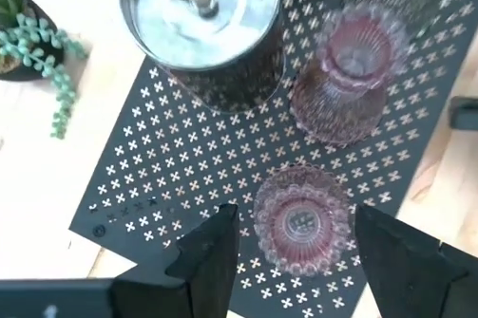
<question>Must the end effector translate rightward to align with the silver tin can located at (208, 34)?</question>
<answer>No</answer>
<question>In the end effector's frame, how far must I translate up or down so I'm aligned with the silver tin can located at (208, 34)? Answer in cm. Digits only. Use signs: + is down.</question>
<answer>-6.5</answer>
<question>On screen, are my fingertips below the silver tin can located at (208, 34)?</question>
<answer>Yes</answer>
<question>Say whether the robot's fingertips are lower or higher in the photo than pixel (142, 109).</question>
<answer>Lower</answer>
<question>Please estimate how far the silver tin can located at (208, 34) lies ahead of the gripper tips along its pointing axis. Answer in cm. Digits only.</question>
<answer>6.0</answer>
